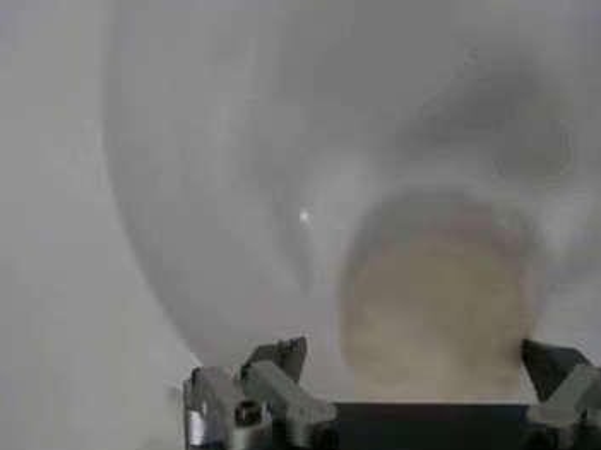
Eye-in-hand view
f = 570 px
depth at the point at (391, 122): 24.0 cm
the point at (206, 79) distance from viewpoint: 24.0 cm
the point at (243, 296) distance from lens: 25.8 cm
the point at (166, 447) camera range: 28.5 cm
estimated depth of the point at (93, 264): 27.6 cm
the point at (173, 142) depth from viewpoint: 24.1 cm
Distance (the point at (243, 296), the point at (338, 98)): 9.6 cm
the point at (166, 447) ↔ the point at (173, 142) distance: 14.7 cm
